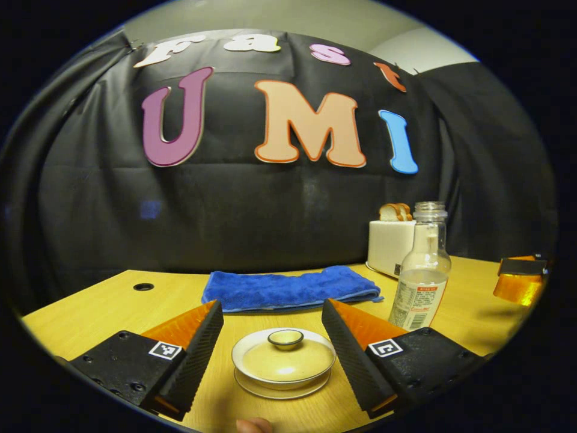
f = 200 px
<question>Camera-to-pixel [314, 176] range, in millimeters?</question>
<answer>Roughly 505mm from the viewpoint.</answer>
<question>So how far away from us is pixel [299, 137] in this picture, in millimeters?</question>
<answer>Close to 466mm.</answer>
<question>Taking 300mm as the threshold, is pixel [369, 136] beyond it from the camera? (yes/no)</question>
<answer>Yes.</answer>
<question>camera distance: pixel [323, 162] less than pixel [415, 107]? (yes/no)</question>
<answer>Yes.</answer>
<question>Tell me the distance from the viewpoint to pixel [320, 126]. I need it in millimeters.</question>
<answer>Maybe 481mm.</answer>
<question>Along the viewing direction, how far away is pixel [321, 82], in millimeters?</question>
<answer>About 491mm.</answer>
